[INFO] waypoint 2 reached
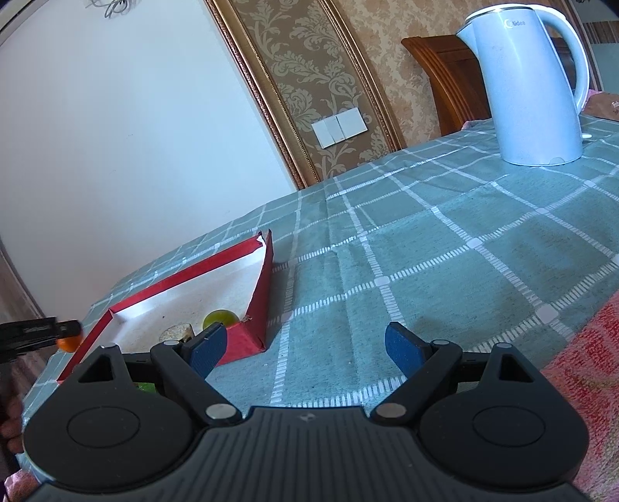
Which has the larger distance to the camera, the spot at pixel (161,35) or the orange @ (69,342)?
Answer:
spot at pixel (161,35)
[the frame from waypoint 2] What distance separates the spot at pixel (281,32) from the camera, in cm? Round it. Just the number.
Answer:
72
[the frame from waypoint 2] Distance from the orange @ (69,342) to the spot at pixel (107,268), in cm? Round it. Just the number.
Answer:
86
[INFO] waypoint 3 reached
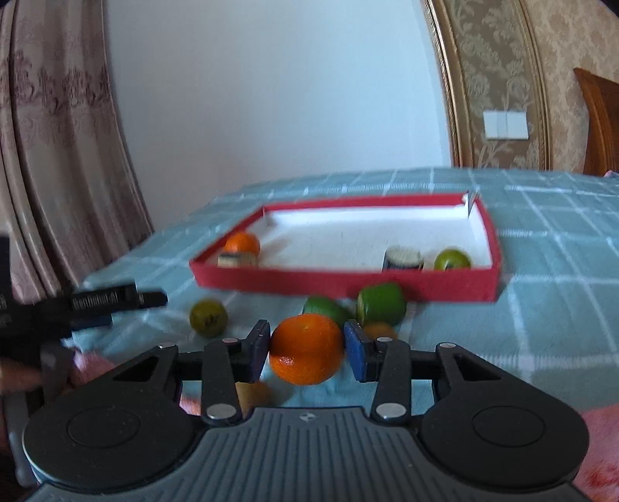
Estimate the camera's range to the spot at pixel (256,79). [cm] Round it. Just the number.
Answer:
84
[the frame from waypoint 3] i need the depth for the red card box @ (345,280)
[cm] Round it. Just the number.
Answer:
24
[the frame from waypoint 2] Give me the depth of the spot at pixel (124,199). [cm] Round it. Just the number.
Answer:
85
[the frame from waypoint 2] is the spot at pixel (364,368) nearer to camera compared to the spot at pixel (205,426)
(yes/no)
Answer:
No
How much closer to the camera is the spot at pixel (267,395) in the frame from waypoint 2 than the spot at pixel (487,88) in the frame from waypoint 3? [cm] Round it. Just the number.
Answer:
48
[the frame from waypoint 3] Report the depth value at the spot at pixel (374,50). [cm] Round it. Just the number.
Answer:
74
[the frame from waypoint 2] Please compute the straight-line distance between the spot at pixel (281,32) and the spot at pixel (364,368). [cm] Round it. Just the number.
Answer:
98
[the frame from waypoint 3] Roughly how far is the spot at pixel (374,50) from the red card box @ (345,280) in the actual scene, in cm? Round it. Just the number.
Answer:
87
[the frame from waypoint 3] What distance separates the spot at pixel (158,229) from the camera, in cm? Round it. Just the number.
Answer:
116
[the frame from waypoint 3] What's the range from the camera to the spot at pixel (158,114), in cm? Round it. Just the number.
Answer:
93
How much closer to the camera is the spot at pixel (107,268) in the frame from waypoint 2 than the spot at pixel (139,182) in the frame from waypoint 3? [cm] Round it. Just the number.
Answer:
17
